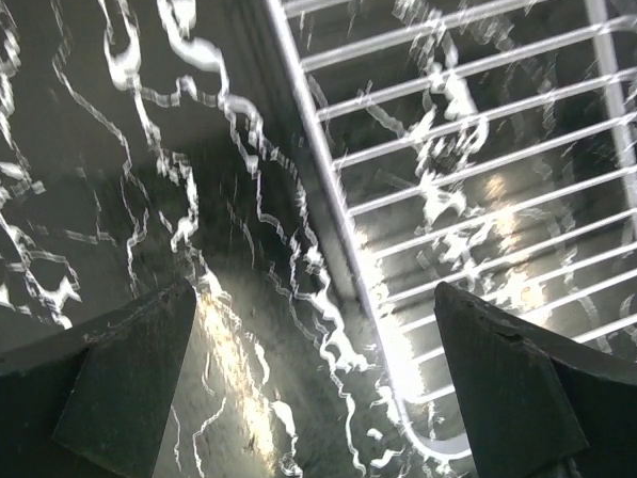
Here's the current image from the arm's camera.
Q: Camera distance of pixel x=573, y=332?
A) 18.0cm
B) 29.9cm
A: B
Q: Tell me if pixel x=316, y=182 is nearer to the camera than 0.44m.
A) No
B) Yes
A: B
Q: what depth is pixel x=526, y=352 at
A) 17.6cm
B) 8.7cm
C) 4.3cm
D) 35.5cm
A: B
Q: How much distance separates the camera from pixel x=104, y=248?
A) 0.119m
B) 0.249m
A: B
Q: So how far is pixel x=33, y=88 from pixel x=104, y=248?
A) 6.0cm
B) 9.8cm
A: B
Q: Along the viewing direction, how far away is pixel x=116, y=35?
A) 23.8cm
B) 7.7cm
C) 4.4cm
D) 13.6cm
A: A
